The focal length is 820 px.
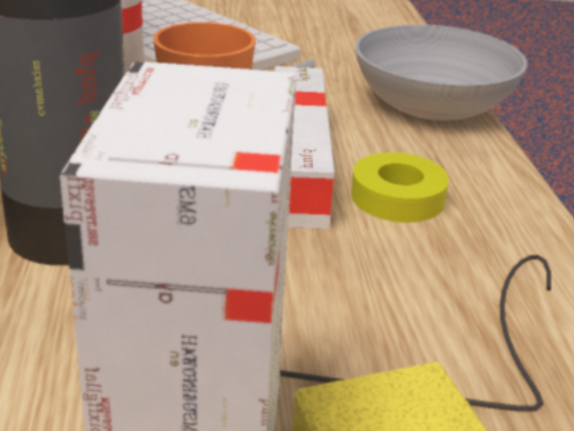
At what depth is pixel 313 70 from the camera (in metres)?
0.656

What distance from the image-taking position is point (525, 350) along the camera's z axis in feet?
1.449

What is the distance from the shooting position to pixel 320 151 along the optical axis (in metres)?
0.535

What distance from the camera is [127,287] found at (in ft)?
0.871

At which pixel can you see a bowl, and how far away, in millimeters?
(439, 64), 753 millimeters

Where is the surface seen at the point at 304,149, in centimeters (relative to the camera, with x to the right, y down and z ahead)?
(1.1, -4.4, 53.7)

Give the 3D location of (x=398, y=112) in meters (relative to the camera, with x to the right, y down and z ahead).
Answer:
(0.096, -0.089, 0.700)

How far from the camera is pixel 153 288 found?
10.44 inches

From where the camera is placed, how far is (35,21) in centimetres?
40.9

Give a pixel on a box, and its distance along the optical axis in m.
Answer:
[182, 300], 0.267 m

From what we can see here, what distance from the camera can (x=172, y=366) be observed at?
282 mm

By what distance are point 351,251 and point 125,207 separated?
0.921 ft

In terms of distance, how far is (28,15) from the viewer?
1.337ft
